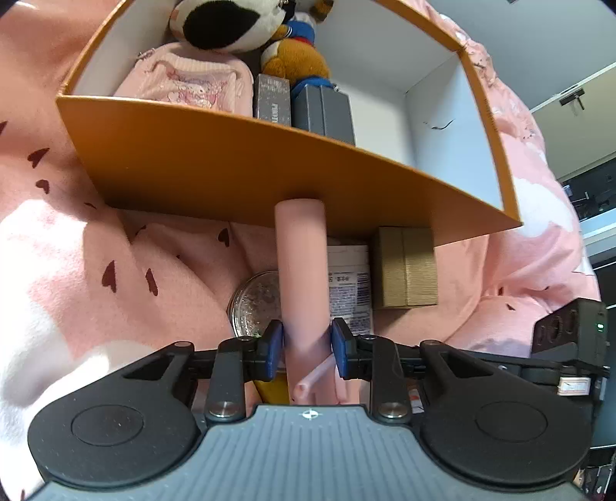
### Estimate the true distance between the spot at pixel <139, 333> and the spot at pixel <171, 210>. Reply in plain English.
The distance separating the spot at pixel <139, 333> and the spot at pixel <171, 210> is roughly 0.09 m.

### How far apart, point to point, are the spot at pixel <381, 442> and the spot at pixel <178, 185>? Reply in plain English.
In the real scene, the spot at pixel <381, 442> and the spot at pixel <178, 185> are separated by 0.14 m, point to point.

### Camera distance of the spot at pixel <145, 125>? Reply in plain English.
The distance from the camera to the spot at pixel <145, 125> is 0.09 m.

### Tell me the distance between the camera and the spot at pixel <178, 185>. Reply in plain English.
The z-distance from the camera to the spot at pixel <178, 185> is 0.14 m.

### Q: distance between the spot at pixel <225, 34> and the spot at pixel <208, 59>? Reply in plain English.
A string stretched from the spot at pixel <225, 34> to the spot at pixel <208, 59> would measure 0.02 m.

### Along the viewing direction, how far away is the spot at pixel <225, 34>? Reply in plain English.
The camera sees the spot at pixel <225, 34> at a depth of 0.14 m.

